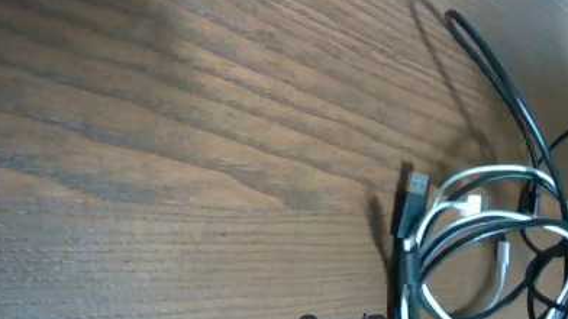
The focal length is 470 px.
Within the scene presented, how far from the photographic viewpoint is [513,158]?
359mm

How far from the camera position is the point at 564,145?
41.5 centimetres

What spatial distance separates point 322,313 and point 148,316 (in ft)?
0.30

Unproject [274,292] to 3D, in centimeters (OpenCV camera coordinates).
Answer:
(-0.4, 6.3, 22.2)

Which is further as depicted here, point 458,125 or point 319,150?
point 458,125

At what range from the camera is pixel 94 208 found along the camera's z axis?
0.583 feet

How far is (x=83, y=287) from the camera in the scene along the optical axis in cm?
17.5

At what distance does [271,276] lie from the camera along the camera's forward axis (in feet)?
0.73

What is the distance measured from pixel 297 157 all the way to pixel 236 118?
0.123ft

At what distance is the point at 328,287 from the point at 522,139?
22.9 cm

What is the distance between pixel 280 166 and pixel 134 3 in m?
0.09

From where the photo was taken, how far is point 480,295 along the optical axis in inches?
12.91

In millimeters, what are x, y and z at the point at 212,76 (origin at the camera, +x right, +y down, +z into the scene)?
(-29, -35, 206)

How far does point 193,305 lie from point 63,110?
9.0 cm

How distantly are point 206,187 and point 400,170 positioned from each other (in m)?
0.12

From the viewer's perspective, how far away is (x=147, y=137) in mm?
189

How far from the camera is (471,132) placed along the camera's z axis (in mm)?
321

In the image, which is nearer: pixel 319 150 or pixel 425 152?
pixel 319 150

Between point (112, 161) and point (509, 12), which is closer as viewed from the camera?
point (112, 161)

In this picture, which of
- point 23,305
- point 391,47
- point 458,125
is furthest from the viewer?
point 458,125

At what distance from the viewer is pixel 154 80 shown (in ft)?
0.63

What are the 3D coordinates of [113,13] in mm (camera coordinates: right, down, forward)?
(-61, -53, 183)

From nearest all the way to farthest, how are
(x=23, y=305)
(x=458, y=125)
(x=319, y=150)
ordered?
(x=23, y=305), (x=319, y=150), (x=458, y=125)
